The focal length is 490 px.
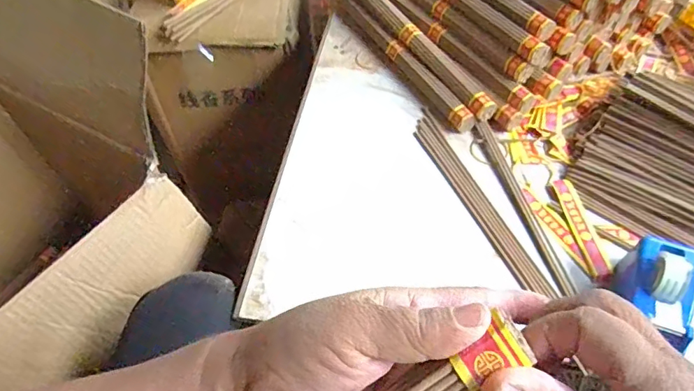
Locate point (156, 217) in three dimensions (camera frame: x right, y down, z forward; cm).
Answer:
(-21.6, 2.5, 56.9)

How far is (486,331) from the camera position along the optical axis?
0.180 metres

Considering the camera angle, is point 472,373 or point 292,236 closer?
point 472,373

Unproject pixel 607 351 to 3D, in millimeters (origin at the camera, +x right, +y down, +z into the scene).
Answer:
(95, 57, 172)

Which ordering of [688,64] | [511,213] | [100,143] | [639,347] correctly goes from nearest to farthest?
[639,347] < [511,213] < [688,64] < [100,143]

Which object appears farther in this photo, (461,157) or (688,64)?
(688,64)

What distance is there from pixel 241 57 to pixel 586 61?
0.500 metres

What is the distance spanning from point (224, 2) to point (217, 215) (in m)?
0.392

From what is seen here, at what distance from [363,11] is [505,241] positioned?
39.4cm

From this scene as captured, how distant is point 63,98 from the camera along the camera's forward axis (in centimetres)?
79.2

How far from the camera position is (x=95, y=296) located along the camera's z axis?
52.4cm

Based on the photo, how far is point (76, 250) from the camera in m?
0.517

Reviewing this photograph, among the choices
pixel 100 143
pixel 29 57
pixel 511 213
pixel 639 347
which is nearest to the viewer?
pixel 639 347

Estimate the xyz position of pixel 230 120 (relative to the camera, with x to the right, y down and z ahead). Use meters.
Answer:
(-0.203, -0.130, 0.881)

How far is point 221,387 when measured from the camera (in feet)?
0.684

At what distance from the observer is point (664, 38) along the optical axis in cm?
66.5

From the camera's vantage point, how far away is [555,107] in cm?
59.5

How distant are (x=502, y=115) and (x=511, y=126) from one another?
0.017 m

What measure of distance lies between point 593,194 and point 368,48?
0.353 meters

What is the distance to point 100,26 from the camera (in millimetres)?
781

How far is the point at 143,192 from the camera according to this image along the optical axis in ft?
1.857

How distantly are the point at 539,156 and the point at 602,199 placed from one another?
8.3 centimetres

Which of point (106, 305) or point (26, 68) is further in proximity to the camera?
point (26, 68)
